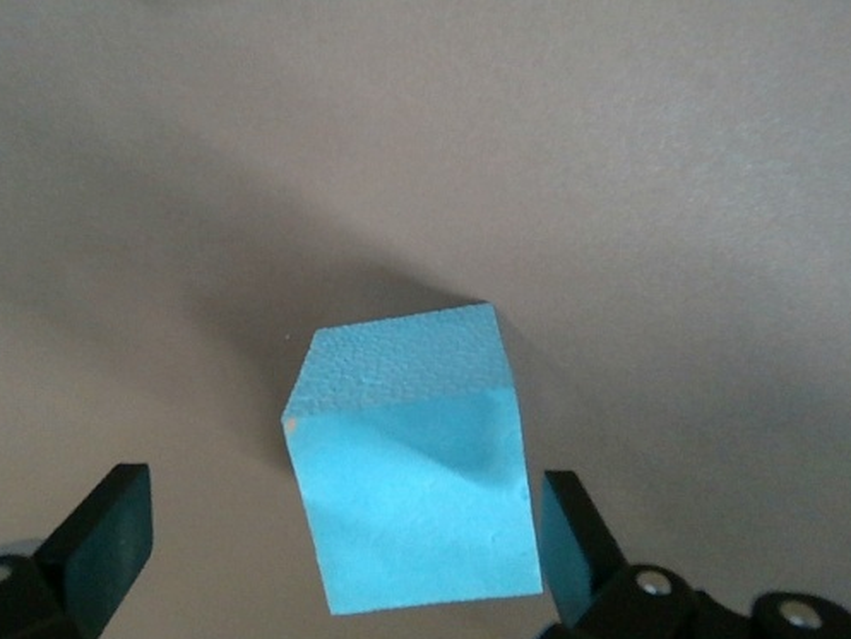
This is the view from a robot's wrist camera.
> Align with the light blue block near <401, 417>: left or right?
Right
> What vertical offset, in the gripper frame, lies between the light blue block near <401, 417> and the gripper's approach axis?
Up by 2.4 cm
